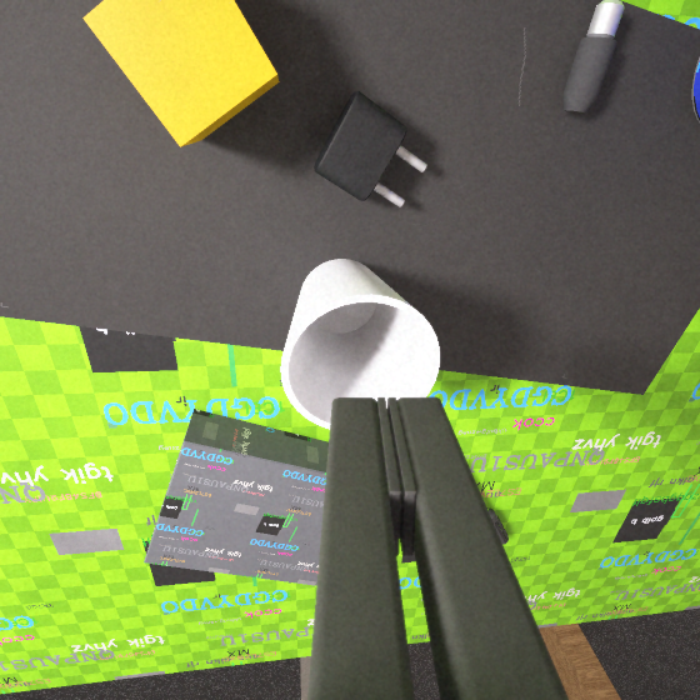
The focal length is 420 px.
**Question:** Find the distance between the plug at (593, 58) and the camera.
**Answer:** ~18.8 cm

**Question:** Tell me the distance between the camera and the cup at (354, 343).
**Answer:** ~24.2 cm

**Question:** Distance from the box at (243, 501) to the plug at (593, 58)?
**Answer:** ~30.1 cm

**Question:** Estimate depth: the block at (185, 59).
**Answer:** ~14.5 cm

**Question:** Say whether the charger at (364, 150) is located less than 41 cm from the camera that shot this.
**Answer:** yep

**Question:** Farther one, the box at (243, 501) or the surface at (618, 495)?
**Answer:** the surface at (618, 495)

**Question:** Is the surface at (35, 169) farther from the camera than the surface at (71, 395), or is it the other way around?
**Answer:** the surface at (71, 395)

